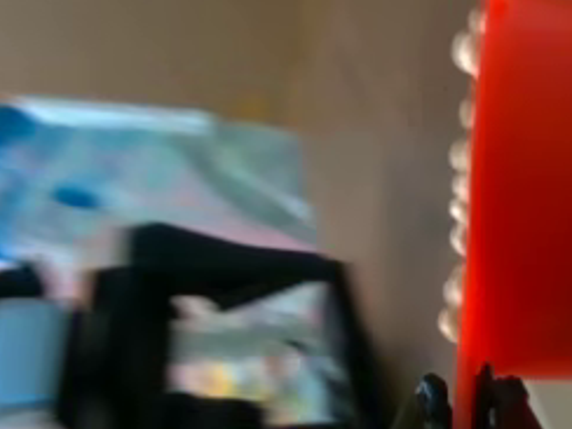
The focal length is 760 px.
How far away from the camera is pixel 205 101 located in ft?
3.43

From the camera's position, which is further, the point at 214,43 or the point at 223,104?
the point at 223,104

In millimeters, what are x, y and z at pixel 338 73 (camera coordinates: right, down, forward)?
(58, -151, 816)

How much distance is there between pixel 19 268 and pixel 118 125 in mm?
769

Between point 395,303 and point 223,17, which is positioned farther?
point 223,17

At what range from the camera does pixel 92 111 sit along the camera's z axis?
1044 mm

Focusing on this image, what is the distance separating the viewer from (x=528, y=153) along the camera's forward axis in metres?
0.09

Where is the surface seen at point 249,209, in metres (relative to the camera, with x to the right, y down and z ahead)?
(-0.048, -0.008, 1.154)

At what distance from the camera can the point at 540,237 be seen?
0.09 m

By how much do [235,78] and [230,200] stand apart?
20.0cm

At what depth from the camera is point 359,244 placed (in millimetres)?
716

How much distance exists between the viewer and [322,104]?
88.2 centimetres

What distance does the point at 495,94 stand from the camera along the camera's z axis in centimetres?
9.3

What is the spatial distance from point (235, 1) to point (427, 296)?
54.3 cm

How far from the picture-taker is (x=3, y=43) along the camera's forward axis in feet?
3.20

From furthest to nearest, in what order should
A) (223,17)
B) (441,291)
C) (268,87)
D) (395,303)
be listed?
(268,87)
(223,17)
(395,303)
(441,291)

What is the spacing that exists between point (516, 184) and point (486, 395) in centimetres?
2.6

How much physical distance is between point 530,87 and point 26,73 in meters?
0.98

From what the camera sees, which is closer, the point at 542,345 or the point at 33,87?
the point at 542,345

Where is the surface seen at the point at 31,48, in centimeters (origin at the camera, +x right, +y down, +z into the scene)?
(-29.8, -20.2, 98.1)

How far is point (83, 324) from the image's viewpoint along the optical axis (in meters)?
0.33

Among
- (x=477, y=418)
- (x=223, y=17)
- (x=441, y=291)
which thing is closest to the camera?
(x=477, y=418)

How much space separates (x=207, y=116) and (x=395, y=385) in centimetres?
56.0
